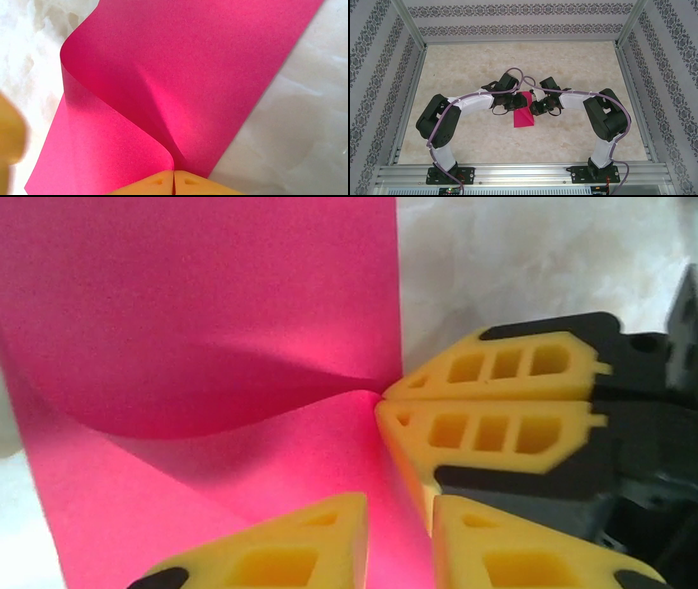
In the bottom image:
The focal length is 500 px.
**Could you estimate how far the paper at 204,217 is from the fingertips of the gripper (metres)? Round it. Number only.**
0.08

